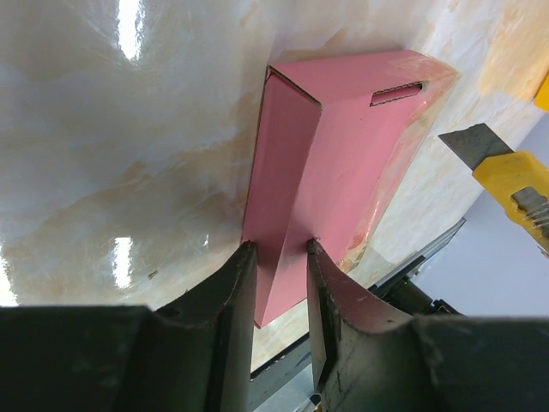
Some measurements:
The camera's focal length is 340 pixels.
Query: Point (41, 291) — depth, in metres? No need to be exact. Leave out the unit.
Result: 0.10
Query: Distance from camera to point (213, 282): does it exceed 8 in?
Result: No.
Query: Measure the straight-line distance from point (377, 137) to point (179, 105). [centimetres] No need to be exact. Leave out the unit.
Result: 7
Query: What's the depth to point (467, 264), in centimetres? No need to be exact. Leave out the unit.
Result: 80
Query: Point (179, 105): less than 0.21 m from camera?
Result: Yes.
